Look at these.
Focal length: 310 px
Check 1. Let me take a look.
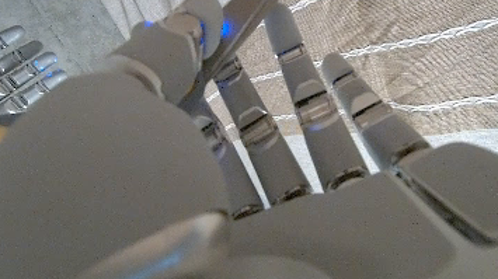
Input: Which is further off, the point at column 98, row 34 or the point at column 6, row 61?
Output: the point at column 98, row 34
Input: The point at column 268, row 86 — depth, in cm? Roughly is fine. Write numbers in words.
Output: seventy centimetres
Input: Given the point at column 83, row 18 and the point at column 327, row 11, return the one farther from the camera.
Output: the point at column 83, row 18
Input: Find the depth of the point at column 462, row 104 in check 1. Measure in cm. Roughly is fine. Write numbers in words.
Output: forty-six centimetres
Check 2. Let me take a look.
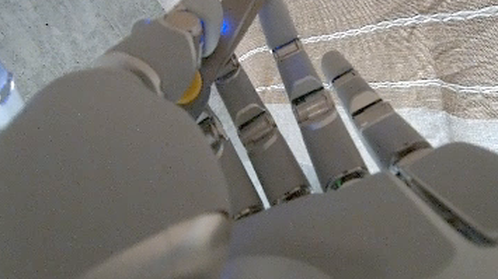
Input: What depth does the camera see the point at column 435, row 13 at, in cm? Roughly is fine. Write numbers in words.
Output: forty-one centimetres
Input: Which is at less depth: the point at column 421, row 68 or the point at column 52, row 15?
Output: the point at column 421, row 68
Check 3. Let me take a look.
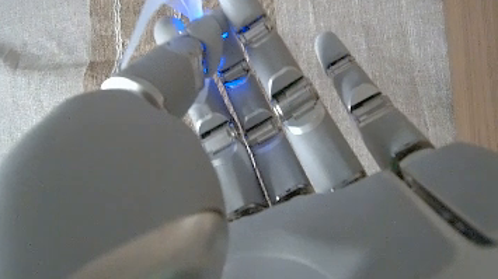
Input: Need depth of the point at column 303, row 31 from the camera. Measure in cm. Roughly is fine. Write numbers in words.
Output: forty-six centimetres
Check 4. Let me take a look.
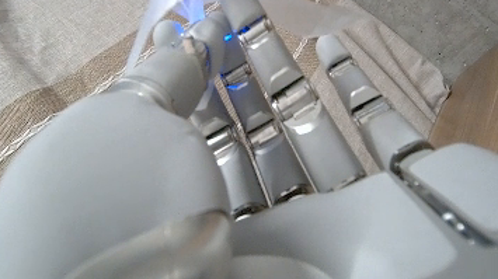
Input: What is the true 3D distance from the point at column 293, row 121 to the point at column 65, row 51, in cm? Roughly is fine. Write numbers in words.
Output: fifty-five centimetres
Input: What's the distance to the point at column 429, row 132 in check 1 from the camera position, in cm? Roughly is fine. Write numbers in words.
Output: fifty-two centimetres
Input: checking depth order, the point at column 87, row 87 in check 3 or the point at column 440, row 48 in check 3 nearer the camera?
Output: the point at column 440, row 48 in check 3
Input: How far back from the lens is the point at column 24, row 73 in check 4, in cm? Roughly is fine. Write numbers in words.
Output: forty-eight centimetres
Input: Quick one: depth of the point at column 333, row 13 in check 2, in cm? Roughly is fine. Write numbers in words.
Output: fifty-three centimetres
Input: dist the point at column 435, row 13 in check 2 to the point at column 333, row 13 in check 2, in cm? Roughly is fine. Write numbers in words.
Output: seventeen centimetres
